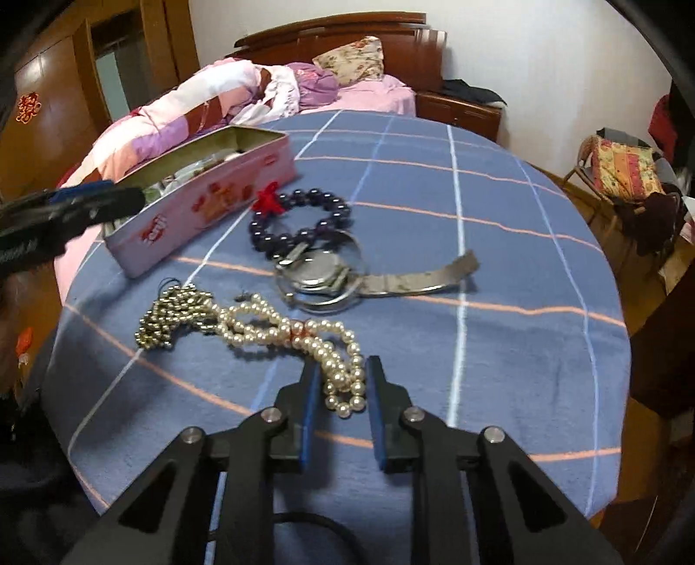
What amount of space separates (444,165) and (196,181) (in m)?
0.244

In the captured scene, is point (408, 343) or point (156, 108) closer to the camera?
point (408, 343)

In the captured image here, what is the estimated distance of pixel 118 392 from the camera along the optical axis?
112mm

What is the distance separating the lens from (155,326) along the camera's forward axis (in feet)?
0.449

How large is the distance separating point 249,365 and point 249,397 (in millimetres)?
17

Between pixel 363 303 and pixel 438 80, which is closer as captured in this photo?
pixel 363 303

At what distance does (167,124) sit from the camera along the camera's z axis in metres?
0.655

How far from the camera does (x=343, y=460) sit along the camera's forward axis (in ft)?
0.311

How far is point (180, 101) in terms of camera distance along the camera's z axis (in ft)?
2.117

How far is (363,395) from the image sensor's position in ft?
0.371

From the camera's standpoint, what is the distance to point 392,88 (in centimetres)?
119.3

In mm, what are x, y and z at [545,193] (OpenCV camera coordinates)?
(223, -112, 207)

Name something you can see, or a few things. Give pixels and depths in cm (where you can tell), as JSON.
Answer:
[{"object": "gold bead strand", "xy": [173, 317]}, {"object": "purple bead bracelet", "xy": [303, 217]}, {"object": "metal watch", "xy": [320, 272], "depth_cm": 15.7}, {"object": "pearl necklace", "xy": [278, 333]}]

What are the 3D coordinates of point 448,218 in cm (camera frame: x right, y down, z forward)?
(8.7, -6.3, 19.3)

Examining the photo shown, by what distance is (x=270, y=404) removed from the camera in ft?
0.379

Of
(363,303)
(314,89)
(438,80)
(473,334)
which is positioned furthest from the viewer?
(438,80)

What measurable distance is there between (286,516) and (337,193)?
0.762 ft

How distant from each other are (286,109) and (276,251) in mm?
971
